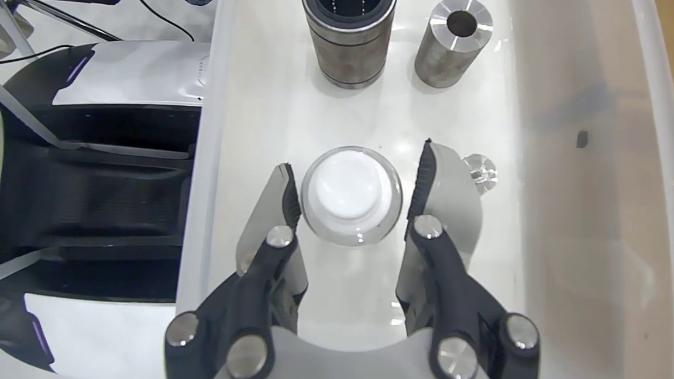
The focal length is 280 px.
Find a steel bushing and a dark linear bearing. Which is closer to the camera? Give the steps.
Steel bushing: at (453, 40), depth ≈ 16.5 cm
Dark linear bearing: at (349, 25), depth ≈ 14.4 cm
Comparison: 14.4 < 16.5
Closer to the camera: dark linear bearing
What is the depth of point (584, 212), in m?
0.15
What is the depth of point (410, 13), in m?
0.22
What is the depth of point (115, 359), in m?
0.40
